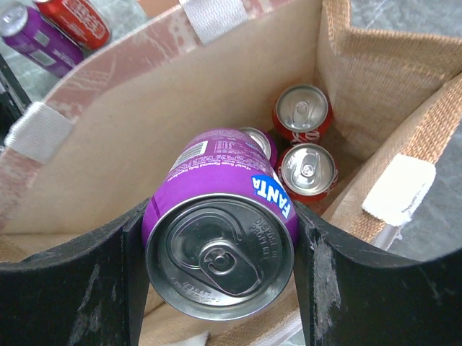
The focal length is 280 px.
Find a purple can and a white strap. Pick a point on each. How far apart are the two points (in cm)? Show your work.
Purple can: at (24, 30), depth ≈ 38.6 cm
White strap: at (37, 135), depth ≈ 20.2 cm
Offset across the image ≈ 22.3 cm
Depth offset = 38.6 - 20.2 = 18.4 cm
Total distance = sqrt(offset across the image^2 + depth offset^2) = sqrt(22.3^2 + 18.4^2) = 28.9 cm
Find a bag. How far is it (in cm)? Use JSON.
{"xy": [161, 86], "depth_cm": 23.5}
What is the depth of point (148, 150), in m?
0.29
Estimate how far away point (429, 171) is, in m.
0.14
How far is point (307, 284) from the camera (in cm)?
10.6
